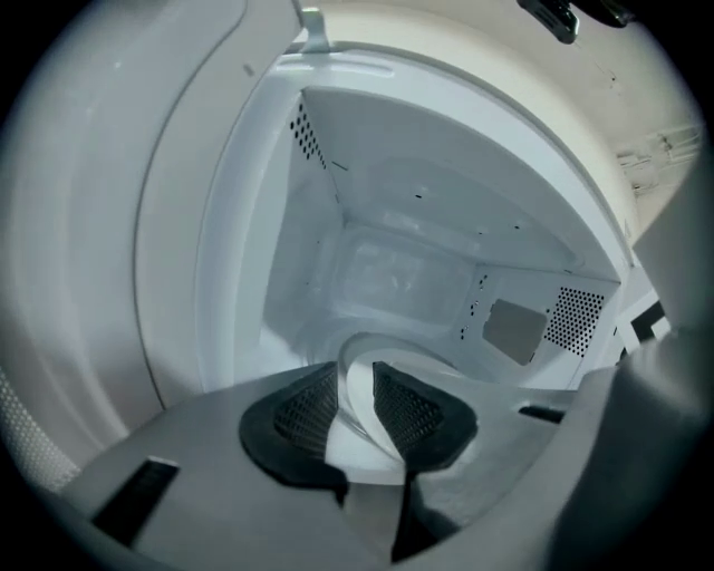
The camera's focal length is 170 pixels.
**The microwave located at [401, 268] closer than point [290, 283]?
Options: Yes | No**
No

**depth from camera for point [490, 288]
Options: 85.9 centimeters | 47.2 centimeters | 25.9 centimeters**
25.9 centimeters

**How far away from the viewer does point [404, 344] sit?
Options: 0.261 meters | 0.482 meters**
0.261 meters

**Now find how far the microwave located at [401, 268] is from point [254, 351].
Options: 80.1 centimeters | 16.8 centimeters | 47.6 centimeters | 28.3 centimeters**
28.3 centimeters

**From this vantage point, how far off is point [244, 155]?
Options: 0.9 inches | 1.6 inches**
1.6 inches

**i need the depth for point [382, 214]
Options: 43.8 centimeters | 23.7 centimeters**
23.7 centimeters

